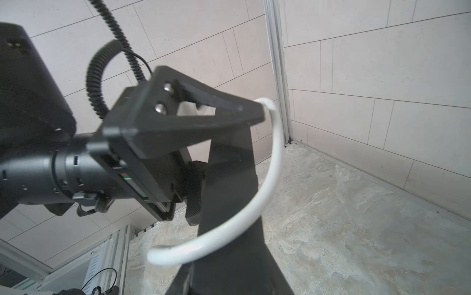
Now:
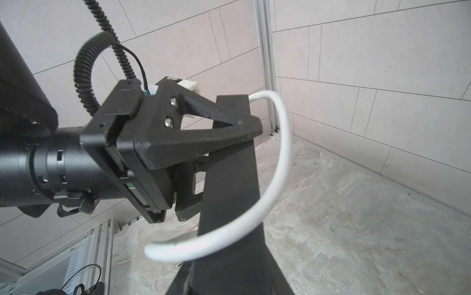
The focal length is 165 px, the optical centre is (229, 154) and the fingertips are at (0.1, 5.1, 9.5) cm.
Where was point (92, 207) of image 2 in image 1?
[105, 207]
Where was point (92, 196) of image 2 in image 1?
[105, 197]
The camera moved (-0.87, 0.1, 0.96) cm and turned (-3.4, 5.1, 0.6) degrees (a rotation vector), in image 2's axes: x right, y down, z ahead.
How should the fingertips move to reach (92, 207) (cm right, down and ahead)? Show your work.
In image 1: (105, 207)
Lens distortion: small
With the camera's turn undone = (105, 207) rotated by (3.4, -5.1, -0.6) degrees = (83, 201)
Parallax in x = 83 - 92 = -9 px, too small to triangulate
Depth by eye: about 12.8 cm
Right of the camera: about -10.6 cm
Down from the camera: about 3.8 cm
From the fingertips = (right, down, depth) - fingertips = (-10.6, 3.8, 12.8) - (0.1, 5.1, 9.5) = (-10.7, -1.3, 3.3) cm
Would the fingertips close on that exact spot? no
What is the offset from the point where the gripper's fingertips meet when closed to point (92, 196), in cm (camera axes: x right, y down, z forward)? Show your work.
In image 1: (105, 197)
Lens distortion: small
With the camera's turn undone = (105, 197) rotated by (3.4, -5.1, -0.6) degrees = (83, 191)
Parallax in x = 83 - 92 = -9 px, too small to triangulate
Depth by eye: about 12.7 cm
Right of the camera: about -10.5 cm
Down from the camera: about 3.0 cm
From the fingertips = (right, down, depth) - fingertips = (-10.5, 3.0, 12.7) - (0.1, 5.1, 9.5) = (-10.6, -2.1, 3.2) cm
Would the fingertips close on that exact spot? no
